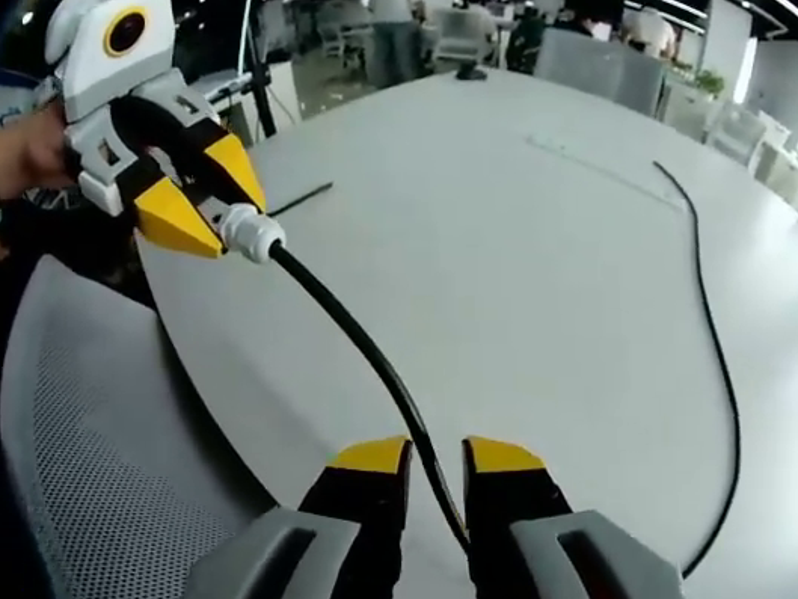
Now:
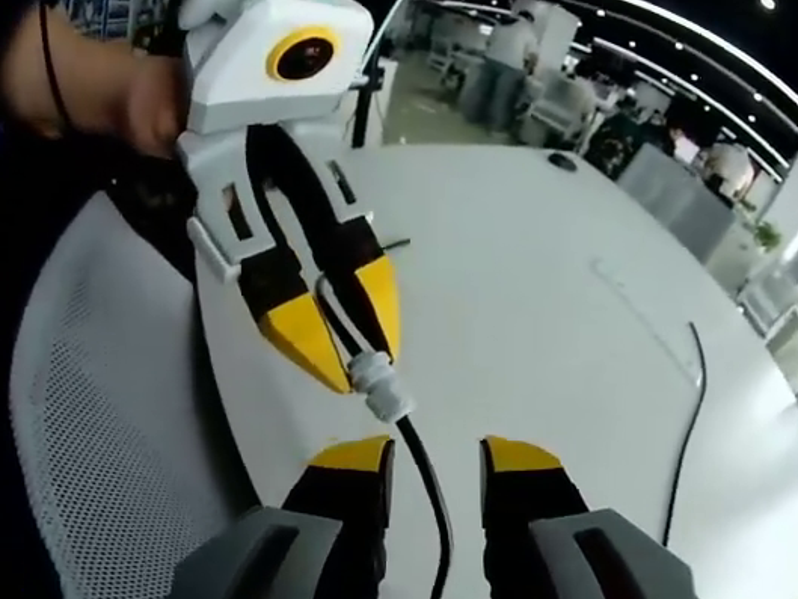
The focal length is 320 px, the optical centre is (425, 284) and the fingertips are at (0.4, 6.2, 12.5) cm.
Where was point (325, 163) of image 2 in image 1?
[171, 99]
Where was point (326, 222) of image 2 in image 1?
[178, 136]
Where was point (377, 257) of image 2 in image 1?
[224, 136]
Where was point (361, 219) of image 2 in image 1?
[205, 120]
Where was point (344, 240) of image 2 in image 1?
[190, 139]
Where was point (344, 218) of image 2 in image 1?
[190, 123]
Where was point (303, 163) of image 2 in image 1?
[153, 106]
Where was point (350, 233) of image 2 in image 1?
[197, 131]
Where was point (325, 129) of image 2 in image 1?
[168, 80]
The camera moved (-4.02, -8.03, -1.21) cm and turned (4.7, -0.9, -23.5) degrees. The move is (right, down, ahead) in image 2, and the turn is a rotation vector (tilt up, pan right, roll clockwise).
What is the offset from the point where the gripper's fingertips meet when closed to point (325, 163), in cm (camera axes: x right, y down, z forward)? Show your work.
In image 1: (171, 99)
Lens distortion: too large to triangulate
Depth by eye ≈ 13.5 cm
Right of the camera ≈ -4.6 cm
Down from the camera ≈ -5.6 cm
From the fingertips = (right, down, depth) − fingertips = (-4.6, -5.6, 13.5) − (0.4, 6.2, 12.5) = (-5.0, -11.8, 1.0) cm
Would the fingertips close on that exact spot? no
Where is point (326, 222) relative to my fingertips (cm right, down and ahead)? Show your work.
In image 1: (178, 136)
Lens distortion: too large to triangulate
Depth by eye ≈ 13.6 cm
Right of the camera ≈ -4.4 cm
Down from the camera ≈ -2.8 cm
From the fingertips = (right, down, depth) − fingertips = (-4.4, -2.8, 13.6) − (0.4, 6.2, 12.5) = (-4.8, -9.0, 1.1) cm
Would the fingertips close on that exact spot? no
